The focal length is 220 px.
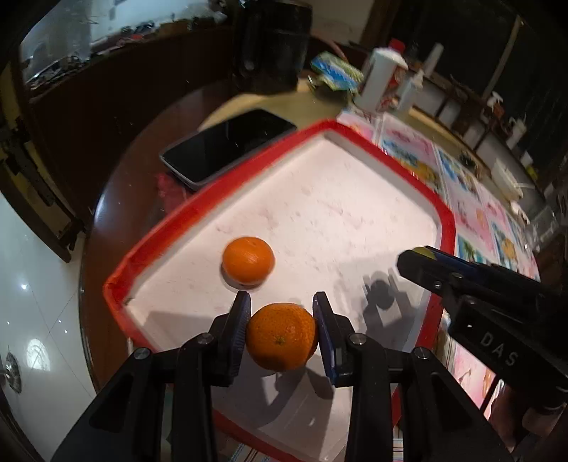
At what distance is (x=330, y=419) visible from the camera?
11.0 centimetres

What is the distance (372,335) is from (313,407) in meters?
0.071

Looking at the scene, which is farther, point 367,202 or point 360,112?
point 360,112

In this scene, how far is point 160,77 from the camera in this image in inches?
29.25

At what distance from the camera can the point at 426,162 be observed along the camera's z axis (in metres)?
0.329

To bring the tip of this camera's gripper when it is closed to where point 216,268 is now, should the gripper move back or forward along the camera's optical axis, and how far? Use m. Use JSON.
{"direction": "forward", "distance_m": 0.022}

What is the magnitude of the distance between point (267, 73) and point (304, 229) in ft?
1.246

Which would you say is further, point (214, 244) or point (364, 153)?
point (364, 153)

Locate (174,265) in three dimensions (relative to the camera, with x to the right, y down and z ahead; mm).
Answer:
(-79, 18, 147)

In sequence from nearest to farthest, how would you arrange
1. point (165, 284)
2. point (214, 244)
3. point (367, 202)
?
point (165, 284), point (214, 244), point (367, 202)

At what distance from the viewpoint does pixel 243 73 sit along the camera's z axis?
33.4 centimetres

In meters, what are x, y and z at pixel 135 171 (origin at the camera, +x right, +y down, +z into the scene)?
(-0.190, -0.089, 0.228)

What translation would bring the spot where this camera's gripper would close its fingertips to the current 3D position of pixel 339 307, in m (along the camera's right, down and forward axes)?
(0.044, 0.016, 0.024)

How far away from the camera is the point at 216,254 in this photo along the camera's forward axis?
15.8 cm

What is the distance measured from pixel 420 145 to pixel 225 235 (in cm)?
44.6

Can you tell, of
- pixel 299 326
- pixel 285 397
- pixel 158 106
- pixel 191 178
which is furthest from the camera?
pixel 158 106

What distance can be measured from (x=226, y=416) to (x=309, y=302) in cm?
10.0

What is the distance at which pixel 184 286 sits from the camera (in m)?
0.141

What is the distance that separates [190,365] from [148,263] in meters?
0.098

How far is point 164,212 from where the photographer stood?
18.3cm

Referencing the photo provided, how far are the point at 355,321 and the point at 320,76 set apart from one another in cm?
51.6

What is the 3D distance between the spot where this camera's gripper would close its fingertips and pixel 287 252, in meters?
0.047

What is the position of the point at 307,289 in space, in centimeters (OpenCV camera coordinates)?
(1.9, 3.6, 15.7)

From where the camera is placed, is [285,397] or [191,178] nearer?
[285,397]

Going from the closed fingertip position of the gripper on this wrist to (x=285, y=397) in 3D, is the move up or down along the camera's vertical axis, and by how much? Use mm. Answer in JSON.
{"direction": "down", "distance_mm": 67}

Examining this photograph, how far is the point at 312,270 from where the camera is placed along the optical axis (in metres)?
0.165

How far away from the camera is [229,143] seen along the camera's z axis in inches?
8.67
